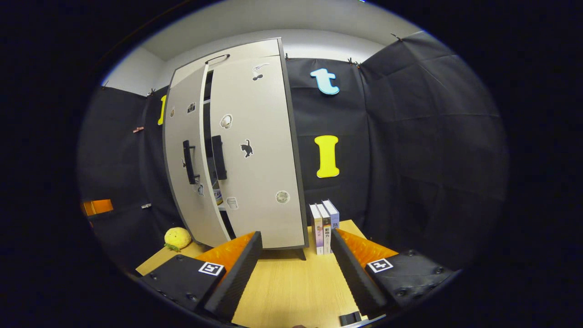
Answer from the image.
(1) Could you estimate how far point (243,140) is from the camera? Tell me briefly.
Solution: It's roughly 406 mm from the lens.
(2) What's the z-distance of point (361,83) from the camera? Tell me briefly.
Solution: Maybe 901 mm.
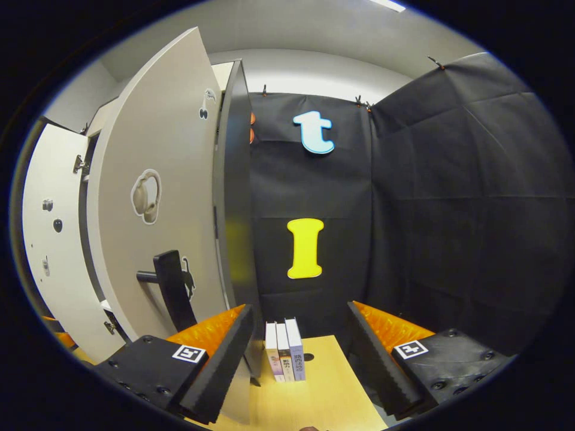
(3) Could you estimate how far point (423,188) is from the camera? Tell me briefly.
Solution: It's roughly 592 mm from the lens.
(4) What's the z-distance of point (329,171) from the camera? Tell me briefly.
Solution: Maybe 864 mm.
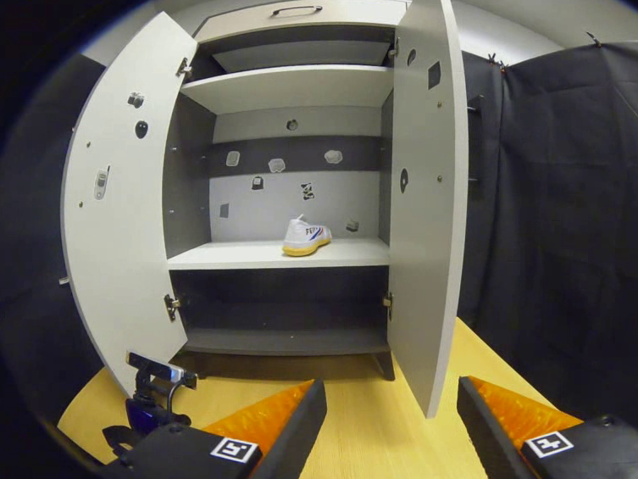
(5) Could you estimate how far point (309,128) is from the camera? Tell me briefly.
Solution: It's roughly 730 mm from the lens.
(6) What's the z-distance of point (385,101) from the camera? Tell me briefly.
Solution: Maybe 641 mm.
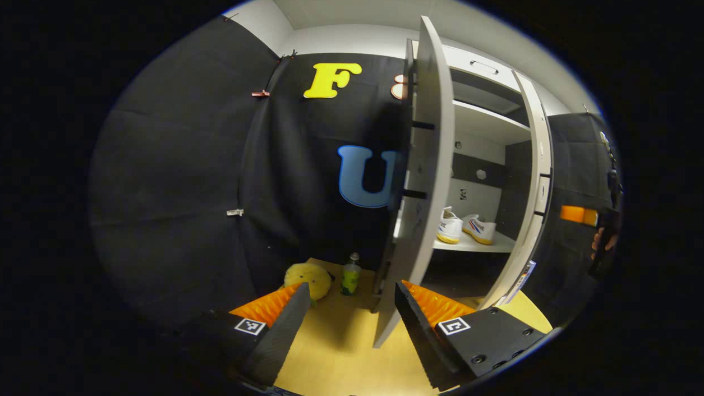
(7) Could you estimate how far point (262,173) is from the camera? Tell me briefly.
Solution: It's roughly 821 mm from the lens.
(8) What's the z-distance of point (348,299) from the camera? Tell me briefly.
Solution: Maybe 546 mm.
